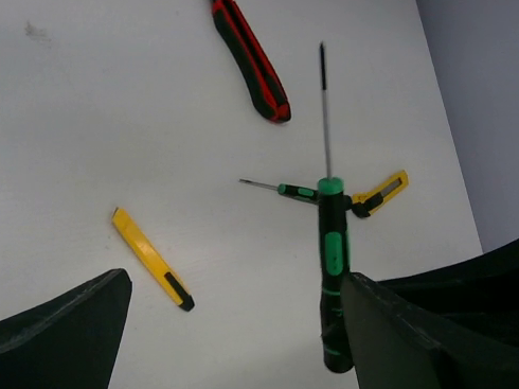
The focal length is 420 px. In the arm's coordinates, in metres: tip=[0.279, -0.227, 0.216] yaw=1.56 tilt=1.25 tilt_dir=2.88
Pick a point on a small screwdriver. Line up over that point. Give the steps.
Small screwdriver: at (287, 191)
Spot straight below the gripper: (83, 315)
Offset right in the image: about 0.186 m
Offset up in the image: about 0.137 m
Image right, in the arm's axes = (cos(yaw), sin(yaw)) = (cos(1.56), sin(1.56)) = (0.011, 1.000)
Image up, in the arm's axes = (-sin(yaw), cos(yaw)) = (-1.000, 0.011)
Move = offset right * image right + offset up * image up = 0.186 * (0.011, 1.000) + 0.137 * (-1.000, 0.011) = (-0.135, 0.188) m
Goal = tip + move = (0.279, -0.227) + (-0.135, 0.188) = (0.144, -0.039) m
Distance to move = sqrt((-0.135)^2 + 0.188^2) = 0.231 m
Lined up before the move (within 0.02 m)? 0.231 >= 0.02, so no
